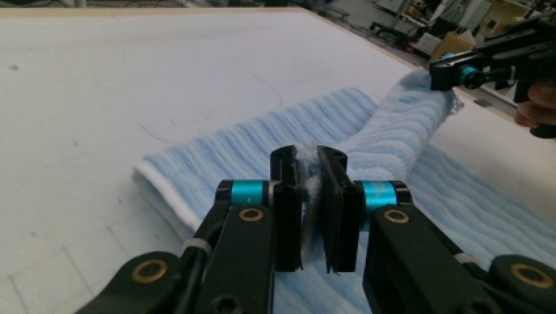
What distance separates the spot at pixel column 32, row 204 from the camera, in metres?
0.146 metres
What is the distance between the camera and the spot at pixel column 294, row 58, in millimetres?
394 millimetres
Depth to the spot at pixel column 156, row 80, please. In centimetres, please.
26.0 centimetres
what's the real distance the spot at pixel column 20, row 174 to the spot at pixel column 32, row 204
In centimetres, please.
2.4 centimetres
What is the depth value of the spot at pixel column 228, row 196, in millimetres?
87 millimetres
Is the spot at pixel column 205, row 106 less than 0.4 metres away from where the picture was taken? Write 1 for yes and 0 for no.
1
